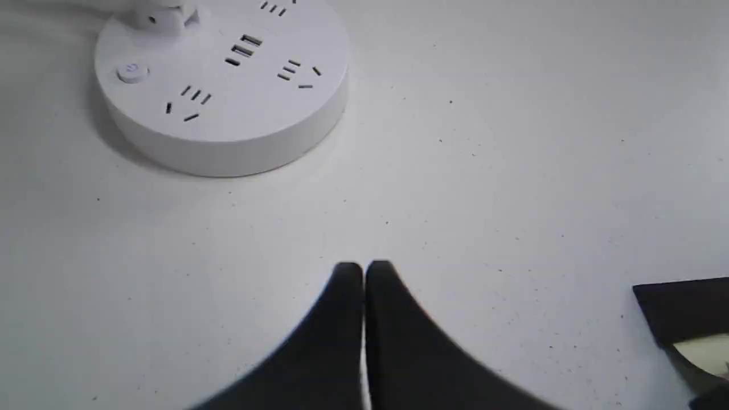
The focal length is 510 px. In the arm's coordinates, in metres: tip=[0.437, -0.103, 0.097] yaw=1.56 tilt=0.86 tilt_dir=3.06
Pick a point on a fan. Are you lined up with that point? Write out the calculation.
Fan: at (683, 312)
Where the gripper would land if lowered vertically: (336, 377)
Gap right in the image ≈ 0.179 m
Gap up in the image ≈ 0.033 m
Image right, in the arm's axes = (cos(yaw), sin(yaw)) = (cos(1.56), sin(1.56)) = (0.011, 1.000)
Image up, in the arm's axes = (-sin(yaw), cos(yaw)) = (-1.000, 0.011)
Move = gap right * image right + gap up * image up = 0.179 * (0.011, 1.000) + 0.033 * (-1.000, 0.011) = (-0.031, 0.179) m
Goal = tip + move = (0.437, -0.103) + (-0.031, 0.179) = (0.406, 0.076) m
Distance to move = sqrt((-0.031)^2 + 0.179^2) = 0.182 m
Lined up (within 0.02 m)? 0.182 >= 0.02, so no
